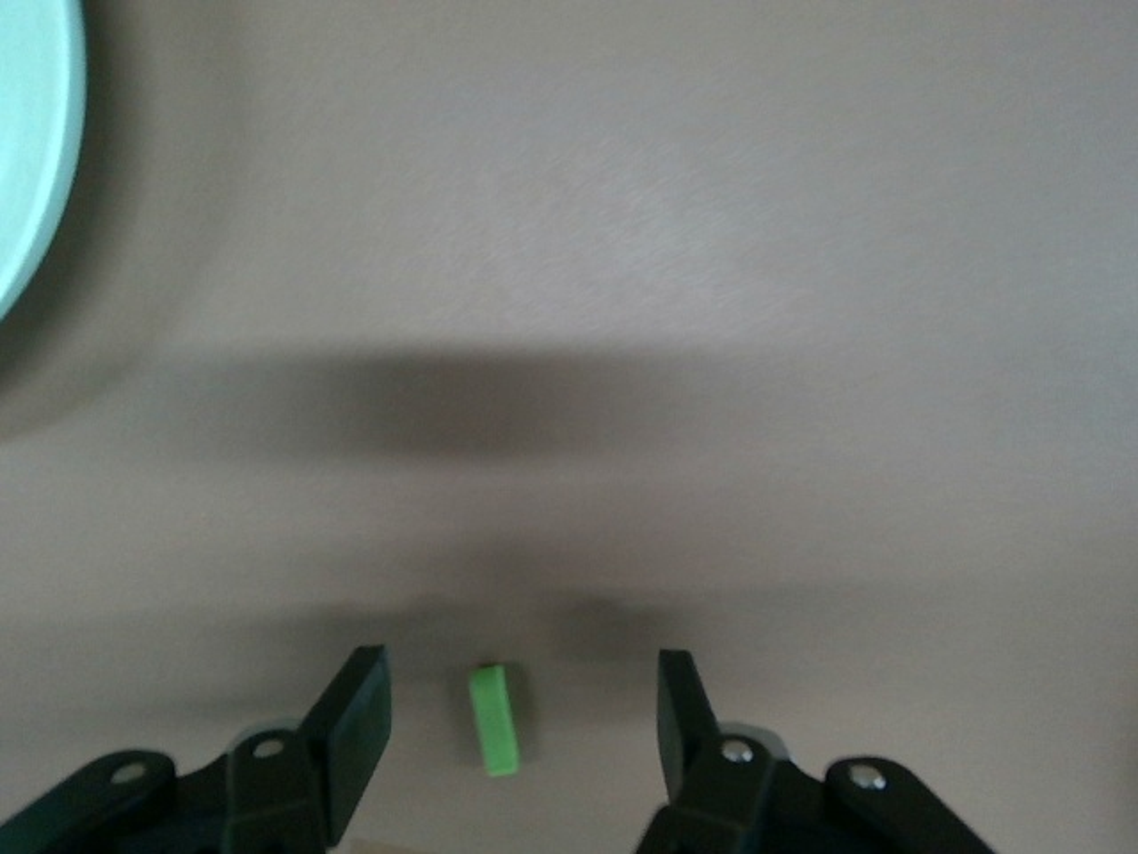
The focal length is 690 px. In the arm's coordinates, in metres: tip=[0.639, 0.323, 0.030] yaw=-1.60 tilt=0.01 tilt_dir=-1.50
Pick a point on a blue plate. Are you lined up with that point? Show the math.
Blue plate: at (41, 31)
Where the gripper would land: (533, 623)
Error right in the picture ≈ -0.110 m
Error up in the picture ≈ 0.154 m
Picture right, in the arm's axes = (cos(yaw), sin(yaw)) = (cos(-1.60), sin(-1.60)) = (-0.029, -1.000)
Picture up, in the arm's axes = (-sin(yaw), cos(yaw)) = (1.000, -0.029)
Move = error right × picture right + error up × picture up = -0.110 × (-0.029, -1.000) + 0.154 × (1.000, -0.029) = (0.157, 0.106) m
Goal = tip + move = (0.639, 0.323) + (0.157, 0.106) = (0.796, 0.429) m
Length of the move = √(0.157² + 0.106²) = 0.189 m
Lined up (within 0.02 m)? 0.189 ≥ 0.02, so no
